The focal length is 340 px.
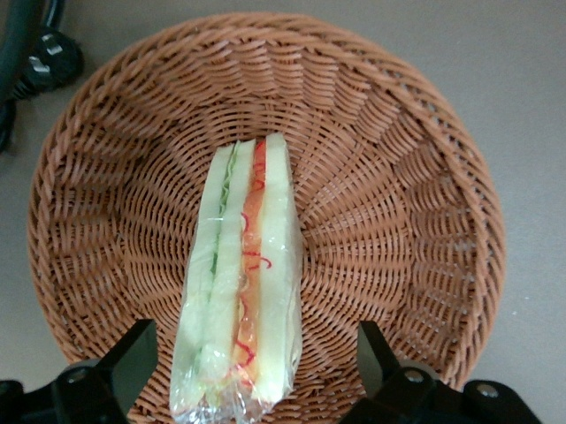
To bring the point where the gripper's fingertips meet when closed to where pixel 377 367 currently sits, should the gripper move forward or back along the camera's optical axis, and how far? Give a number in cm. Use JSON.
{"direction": "back", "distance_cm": 4.8}

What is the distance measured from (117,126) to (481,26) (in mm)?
241

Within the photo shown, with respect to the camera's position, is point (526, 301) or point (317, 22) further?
point (526, 301)

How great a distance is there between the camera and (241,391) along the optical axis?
142 mm

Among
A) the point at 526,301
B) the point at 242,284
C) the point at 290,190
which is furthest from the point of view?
the point at 526,301

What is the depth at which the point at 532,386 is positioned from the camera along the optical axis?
264mm

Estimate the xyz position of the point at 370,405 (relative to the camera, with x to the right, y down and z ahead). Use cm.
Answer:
(2.2, 4.8, 8.6)

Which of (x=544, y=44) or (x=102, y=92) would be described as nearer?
(x=102, y=92)

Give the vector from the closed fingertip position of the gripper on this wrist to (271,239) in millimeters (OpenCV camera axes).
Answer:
(5, -41, 7)

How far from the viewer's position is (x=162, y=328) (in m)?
0.271

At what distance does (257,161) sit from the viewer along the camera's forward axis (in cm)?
20.0

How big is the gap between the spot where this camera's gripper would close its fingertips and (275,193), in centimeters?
6.9

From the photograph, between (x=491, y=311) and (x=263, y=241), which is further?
(x=491, y=311)

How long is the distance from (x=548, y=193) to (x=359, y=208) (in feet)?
0.431

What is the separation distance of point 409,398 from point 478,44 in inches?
8.80

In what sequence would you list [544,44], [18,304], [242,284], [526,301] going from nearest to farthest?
1. [242,284]
2. [544,44]
3. [526,301]
4. [18,304]

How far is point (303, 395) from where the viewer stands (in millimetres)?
261

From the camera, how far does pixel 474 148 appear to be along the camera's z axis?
0.178 meters

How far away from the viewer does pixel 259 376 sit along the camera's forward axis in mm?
143

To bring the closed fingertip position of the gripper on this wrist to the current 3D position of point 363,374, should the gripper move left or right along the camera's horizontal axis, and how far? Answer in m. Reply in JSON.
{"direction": "right", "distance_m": 0.043}

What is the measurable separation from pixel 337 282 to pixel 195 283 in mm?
113

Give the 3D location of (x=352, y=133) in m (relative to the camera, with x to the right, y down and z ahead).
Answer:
(0.044, -0.054, 0.225)

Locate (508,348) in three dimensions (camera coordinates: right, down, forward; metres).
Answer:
(0.170, 0.101, 0.260)

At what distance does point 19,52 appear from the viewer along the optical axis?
0.220m

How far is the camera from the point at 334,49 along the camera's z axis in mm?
176

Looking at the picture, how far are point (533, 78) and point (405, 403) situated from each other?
0.750ft

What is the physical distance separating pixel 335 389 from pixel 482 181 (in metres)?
0.178
